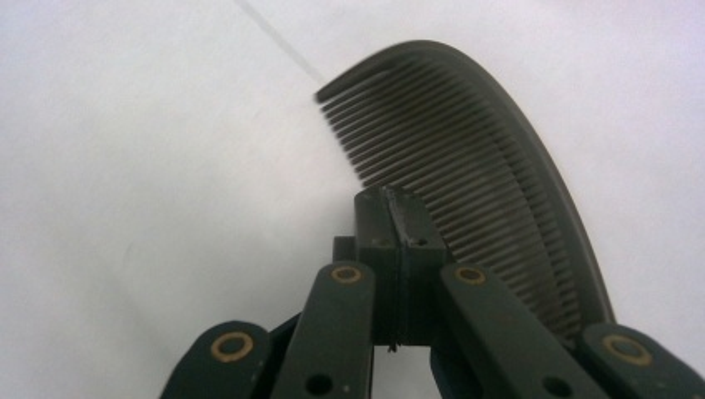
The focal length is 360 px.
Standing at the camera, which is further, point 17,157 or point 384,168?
point 17,157

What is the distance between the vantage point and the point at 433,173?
0.320ft

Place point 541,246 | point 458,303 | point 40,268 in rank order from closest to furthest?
point 458,303 < point 541,246 < point 40,268

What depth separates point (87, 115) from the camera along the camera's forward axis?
0.408 feet

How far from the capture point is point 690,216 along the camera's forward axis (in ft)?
0.366

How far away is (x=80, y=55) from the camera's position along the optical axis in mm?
130

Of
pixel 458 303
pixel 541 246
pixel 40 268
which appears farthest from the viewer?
pixel 40 268

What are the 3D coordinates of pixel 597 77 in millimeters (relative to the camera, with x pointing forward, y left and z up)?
(123, -85, 42)

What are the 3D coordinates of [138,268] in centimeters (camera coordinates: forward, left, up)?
(11.2, 6.6, -2.2)

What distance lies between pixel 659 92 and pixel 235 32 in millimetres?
149

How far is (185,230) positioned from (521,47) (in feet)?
0.426

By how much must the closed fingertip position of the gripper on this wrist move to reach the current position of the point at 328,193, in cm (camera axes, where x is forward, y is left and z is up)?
(0.4, 1.6, 0.8)

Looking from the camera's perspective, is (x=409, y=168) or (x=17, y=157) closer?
(x=409, y=168)

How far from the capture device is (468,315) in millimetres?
60

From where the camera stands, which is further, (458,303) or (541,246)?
(541,246)

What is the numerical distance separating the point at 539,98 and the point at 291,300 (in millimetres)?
105

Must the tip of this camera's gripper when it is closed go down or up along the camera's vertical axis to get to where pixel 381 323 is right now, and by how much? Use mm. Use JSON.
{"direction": "down", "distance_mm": 20}

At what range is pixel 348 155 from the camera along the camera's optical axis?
106 mm

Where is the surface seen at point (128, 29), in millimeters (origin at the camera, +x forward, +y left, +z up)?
(132, 82, 63)

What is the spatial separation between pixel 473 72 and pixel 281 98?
0.205ft

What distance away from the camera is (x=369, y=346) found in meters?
0.054

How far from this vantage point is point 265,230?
4.49 inches

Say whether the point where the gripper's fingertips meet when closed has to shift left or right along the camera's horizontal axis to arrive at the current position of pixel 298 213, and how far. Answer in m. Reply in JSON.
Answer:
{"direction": "left", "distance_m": 0.026}

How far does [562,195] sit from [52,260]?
5.96 inches

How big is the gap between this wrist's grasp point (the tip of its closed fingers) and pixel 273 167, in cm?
3.9

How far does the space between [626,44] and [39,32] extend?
0.694 ft

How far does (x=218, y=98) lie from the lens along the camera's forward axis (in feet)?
0.409
